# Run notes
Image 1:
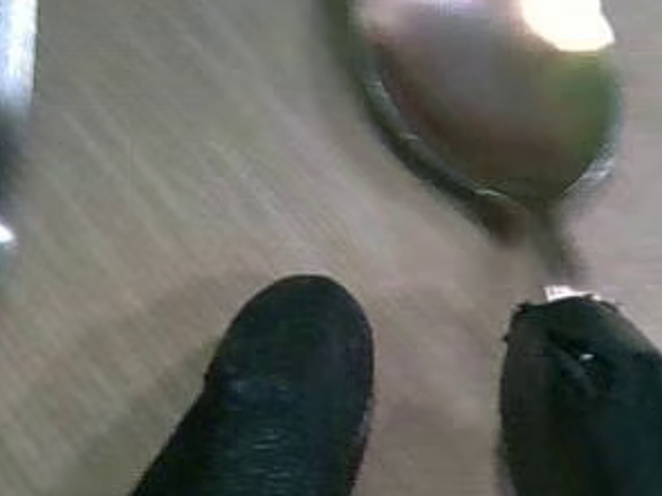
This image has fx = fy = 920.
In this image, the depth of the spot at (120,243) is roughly 11.4 centimetres.
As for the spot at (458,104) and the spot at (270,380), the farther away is the spot at (458,104).
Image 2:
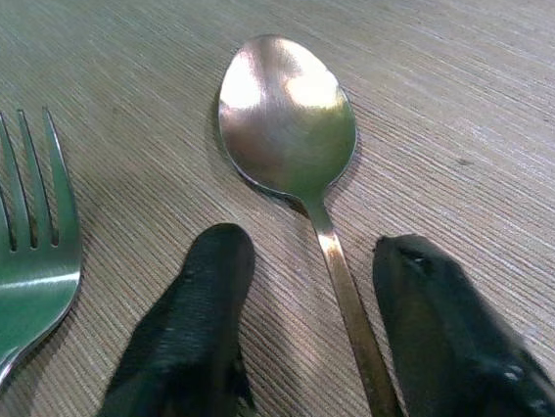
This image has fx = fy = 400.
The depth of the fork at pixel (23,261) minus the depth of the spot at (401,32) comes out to -4.9 centimetres.
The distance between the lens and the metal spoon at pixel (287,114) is 12.6 centimetres.
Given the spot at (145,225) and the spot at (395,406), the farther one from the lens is the spot at (145,225).
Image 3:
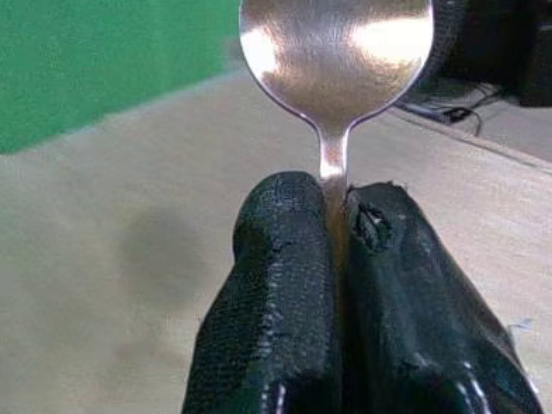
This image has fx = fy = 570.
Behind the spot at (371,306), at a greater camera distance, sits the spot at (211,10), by 37.4 centimetres.
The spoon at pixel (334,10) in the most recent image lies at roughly 11.8 centimetres from the camera.
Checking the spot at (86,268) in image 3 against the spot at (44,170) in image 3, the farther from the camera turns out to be the spot at (44,170) in image 3.
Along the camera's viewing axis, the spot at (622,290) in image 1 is 13.0 centimetres out.
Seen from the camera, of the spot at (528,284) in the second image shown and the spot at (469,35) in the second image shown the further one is the spot at (469,35) in the second image shown.
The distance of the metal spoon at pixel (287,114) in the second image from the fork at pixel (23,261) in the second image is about 8.9 centimetres.
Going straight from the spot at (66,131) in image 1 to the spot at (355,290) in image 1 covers 4.3 centimetres.
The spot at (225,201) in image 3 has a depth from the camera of 33.4 centimetres.
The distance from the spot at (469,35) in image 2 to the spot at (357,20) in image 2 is 4.5 centimetres.
